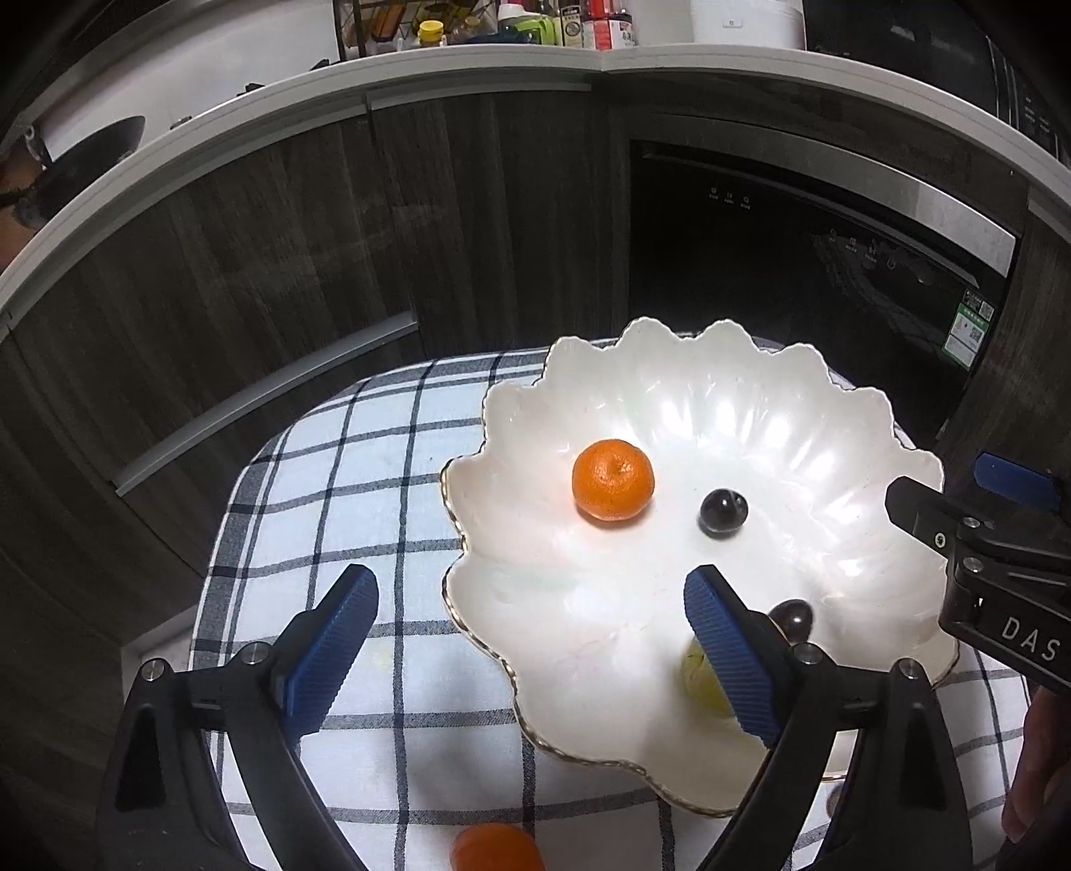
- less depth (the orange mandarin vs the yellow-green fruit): the yellow-green fruit
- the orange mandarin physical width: 1.8 inches
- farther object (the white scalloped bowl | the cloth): the cloth
